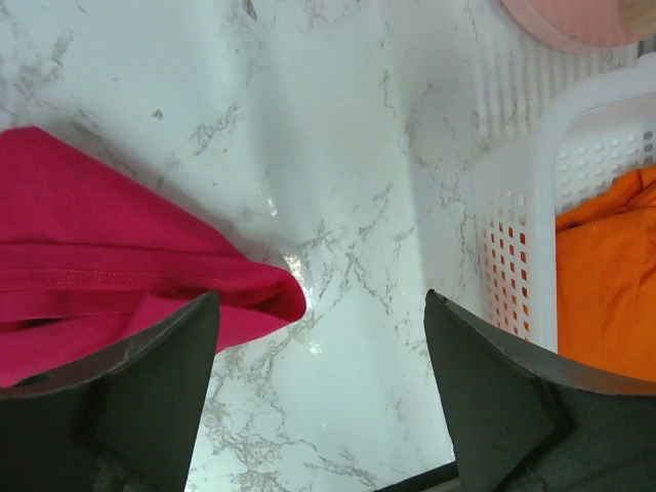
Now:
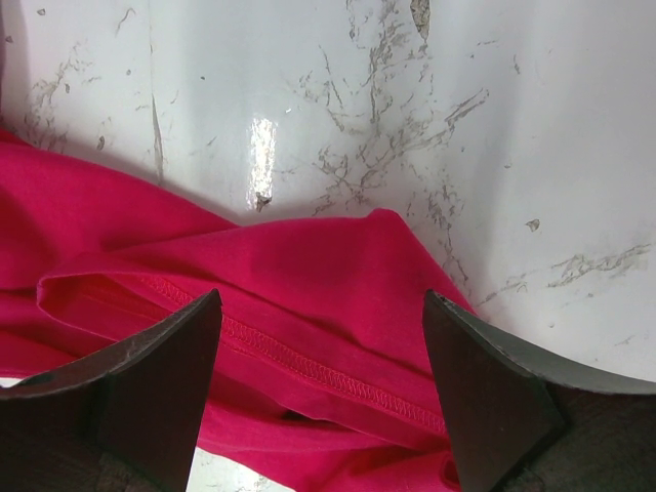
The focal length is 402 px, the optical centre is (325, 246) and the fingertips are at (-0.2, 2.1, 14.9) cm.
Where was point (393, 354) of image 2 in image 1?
[90, 239]
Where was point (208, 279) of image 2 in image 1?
out of view
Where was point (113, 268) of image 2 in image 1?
out of view
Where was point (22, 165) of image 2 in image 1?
out of view
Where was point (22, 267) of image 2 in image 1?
out of view
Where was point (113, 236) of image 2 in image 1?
out of view
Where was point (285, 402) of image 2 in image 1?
[9, 316]
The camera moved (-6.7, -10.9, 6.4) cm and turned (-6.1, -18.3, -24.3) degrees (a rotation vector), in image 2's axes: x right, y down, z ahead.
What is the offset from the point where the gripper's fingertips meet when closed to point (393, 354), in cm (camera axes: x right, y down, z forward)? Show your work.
Same point in image 1: (90, 239)
Lens distortion: small
Without the rotation = (90, 239) rotated by (6.1, 18.3, 24.3) degrees = (263, 138)
Disparity in y = 138 - 354 = -216 px
Pixels from centre = 138 - 246 = -108 px
Depth = (focal length · move down - pixels from centre · move ahead) / disparity = (402 · (-10.9) - (-108) · 6.4) / (-216) = (-4381.8 - (-691.2)) / (-216) = -3690.6 / (-216) = 17.1 cm
Right of the camera = (x - centre x) · depth / focal length = (393 - 325) · 17.1 / 402 = 2.9 cm
Down from the camera = (y - centre y) · depth / focal length = (354 - 246) · 17.1 / 402 = 4.6 cm
From the fingertips = (right, down, depth) - fingertips = (2.9, 4.6, 17.1) - (-0.2, 2.1, 14.9) = (3.1, 2.5, 2.2) cm
Between the fingers? no
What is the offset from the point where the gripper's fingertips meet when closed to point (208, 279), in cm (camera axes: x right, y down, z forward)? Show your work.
Same point in image 1: out of view, so can't triangulate
Depth ≈ 17.5 cm
Right of the camera = (x - centre x) · depth / focal length = (208 - 325) · 17.5 / 402 = -5.1 cm
Down from the camera = (y - centre y) · depth / focal length = (279 - 246) · 17.5 / 402 = 1.4 cm
From the fingertips = (right, down, depth) - fingertips = (-5.1, 1.4, 17.5) - (-0.2, 2.1, 14.9) = (-4.9, -0.7, 2.6) cm
Between the fingers? no
